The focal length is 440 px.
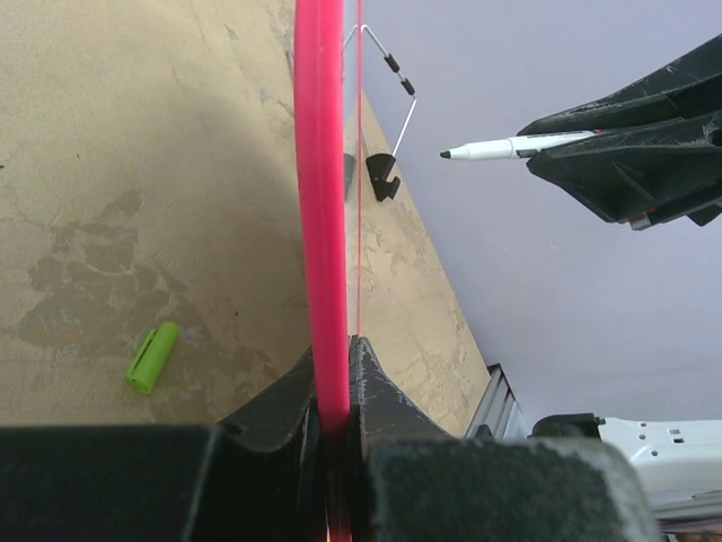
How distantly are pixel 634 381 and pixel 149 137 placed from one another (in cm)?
74.7

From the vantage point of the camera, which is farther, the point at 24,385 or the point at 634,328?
the point at 634,328

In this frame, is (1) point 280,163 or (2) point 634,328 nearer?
(1) point 280,163

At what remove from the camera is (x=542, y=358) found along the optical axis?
74.9 cm

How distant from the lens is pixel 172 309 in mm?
266

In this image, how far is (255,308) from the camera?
32.9cm

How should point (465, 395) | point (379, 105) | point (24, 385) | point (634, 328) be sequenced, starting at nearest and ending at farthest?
1. point (24, 385)
2. point (465, 395)
3. point (634, 328)
4. point (379, 105)

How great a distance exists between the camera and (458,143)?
73.9 centimetres

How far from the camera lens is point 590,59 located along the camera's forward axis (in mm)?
639

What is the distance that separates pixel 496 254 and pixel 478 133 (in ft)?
0.665

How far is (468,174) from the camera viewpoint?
74.1 cm

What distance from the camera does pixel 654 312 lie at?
0.666 m

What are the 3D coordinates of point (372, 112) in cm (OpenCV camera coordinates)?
(0.8, -28.4, 76.9)

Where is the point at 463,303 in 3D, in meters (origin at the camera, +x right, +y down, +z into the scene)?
(0.169, 0.051, 0.787)

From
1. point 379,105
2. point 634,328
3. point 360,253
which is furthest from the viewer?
point 379,105

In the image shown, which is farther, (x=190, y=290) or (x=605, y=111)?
(x=190, y=290)

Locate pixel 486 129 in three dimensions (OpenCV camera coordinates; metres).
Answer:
(0.194, -0.237, 0.716)

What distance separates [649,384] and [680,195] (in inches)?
23.00

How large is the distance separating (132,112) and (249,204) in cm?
10.8

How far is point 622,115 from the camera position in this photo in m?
0.206

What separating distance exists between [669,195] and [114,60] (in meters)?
0.358

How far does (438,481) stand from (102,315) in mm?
240

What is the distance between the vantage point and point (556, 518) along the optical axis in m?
0.036
